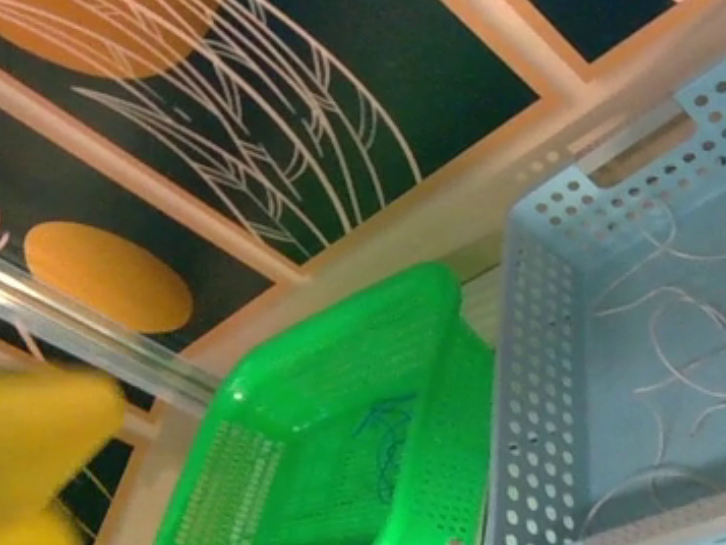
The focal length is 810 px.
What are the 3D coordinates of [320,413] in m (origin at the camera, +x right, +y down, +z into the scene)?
(-0.043, 0.144, 0.814)

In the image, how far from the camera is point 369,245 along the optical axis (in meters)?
0.745

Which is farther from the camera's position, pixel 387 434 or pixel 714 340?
pixel 387 434

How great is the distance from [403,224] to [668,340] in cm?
28.1

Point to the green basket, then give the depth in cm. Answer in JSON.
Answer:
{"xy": [259, 497], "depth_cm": 80.3}

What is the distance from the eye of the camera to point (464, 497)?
0.539m

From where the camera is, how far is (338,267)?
778 mm

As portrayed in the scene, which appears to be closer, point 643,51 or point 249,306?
point 643,51

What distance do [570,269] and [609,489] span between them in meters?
0.186

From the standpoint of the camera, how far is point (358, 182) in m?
0.688

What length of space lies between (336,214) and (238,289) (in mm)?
174

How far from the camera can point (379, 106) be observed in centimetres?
62.2

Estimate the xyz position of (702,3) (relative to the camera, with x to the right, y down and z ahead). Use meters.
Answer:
(0.211, -0.167, 0.497)

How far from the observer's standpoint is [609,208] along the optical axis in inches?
22.35

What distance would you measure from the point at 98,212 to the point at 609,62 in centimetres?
49.0

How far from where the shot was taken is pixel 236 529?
78.0cm

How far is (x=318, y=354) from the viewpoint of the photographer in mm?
752

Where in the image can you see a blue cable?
(389, 444)

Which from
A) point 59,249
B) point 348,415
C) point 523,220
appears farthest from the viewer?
point 59,249
